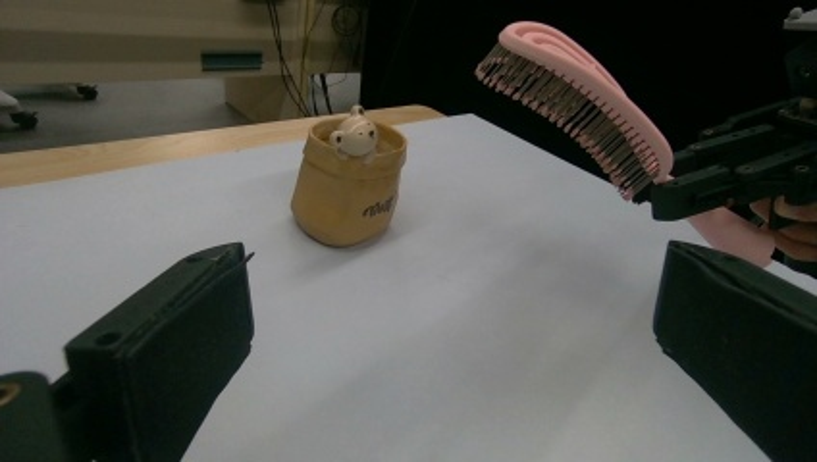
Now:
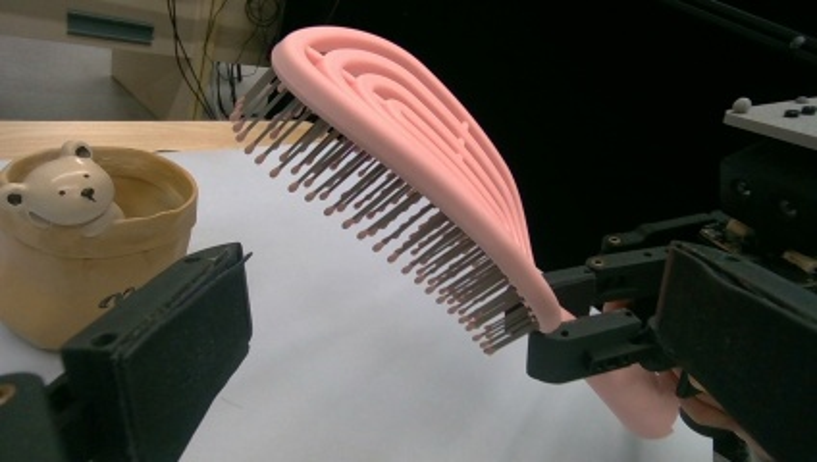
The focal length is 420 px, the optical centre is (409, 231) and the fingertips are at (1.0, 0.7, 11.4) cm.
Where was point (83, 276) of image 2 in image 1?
[358, 192]
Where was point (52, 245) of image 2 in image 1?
[346, 171]
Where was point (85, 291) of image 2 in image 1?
[358, 203]
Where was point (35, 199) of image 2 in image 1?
[347, 139]
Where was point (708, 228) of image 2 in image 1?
[784, 108]
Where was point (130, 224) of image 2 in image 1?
[382, 156]
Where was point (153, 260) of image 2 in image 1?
[389, 184]
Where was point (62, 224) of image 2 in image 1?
[355, 155]
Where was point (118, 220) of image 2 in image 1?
[377, 154]
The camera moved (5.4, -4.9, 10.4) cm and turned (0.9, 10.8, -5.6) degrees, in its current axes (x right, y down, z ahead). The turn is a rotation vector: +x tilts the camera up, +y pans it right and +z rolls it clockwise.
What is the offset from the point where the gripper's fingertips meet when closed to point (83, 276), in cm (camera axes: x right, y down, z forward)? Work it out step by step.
Same point in image 1: (358, 192)
Lens distortion: small
Without the rotation = (358, 192) rotated by (-0.9, -10.8, 5.6) degrees = (279, 188)
Parallax in x = 279 − 83 = 196 px
Pixels from centre = 279 − 409 = -130 px
Depth = (focal length × move right − pixels from centre × move ahead) / parallax = (420 × 5.4 − (-130) × 10.4) / 196 = (2268 − (-1352)) / 196 = 3620 / 196 = 18.5 cm
Right of the camera = (x − centre x) × depth / focal length = (83 − 409) × 18.5 / 420 = -14.4 cm
Down from the camera = (y − centre y) × depth / focal length = (276 − 231) × 18.5 / 420 = 2.0 cm
From the fingertips = (right, down, depth) − fingertips = (-14.4, 2.0, 18.5) − (1.0, 0.7, 11.4) = (-15.4, 1.3, 7.1) cm
If I closed now, would that point be between the fingertips? no
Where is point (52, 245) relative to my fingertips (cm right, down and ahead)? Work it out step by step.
Same point in image 1: (346, 171)
Lens distortion: small
Without the rotation = (346, 171) rotated by (-0.9, -10.8, 5.6) degrees = (268, 165)
Parallax in x = 268 − 52 = 216 px
Pixels from centre = 268 − 409 = -141 px
Depth = (focal length × move right − pixels from centre × move ahead) / parallax = (420 × 5.4 − (-141) × 10.4) / 216 = (2268 − (-1466.4)) / 216 = 3734.4 / 216 = 17.3 cm
Right of the camera ≈ -14.9 cm
Down from the camera ≈ 0.6 cm
From the fingertips = (right, down, depth) − fingertips = (-14.9, 0.6, 17.3) − (1.0, 0.7, 11.4) = (-15.9, -0.1, 5.9) cm
If I closed now, would that point be between the fingertips? no
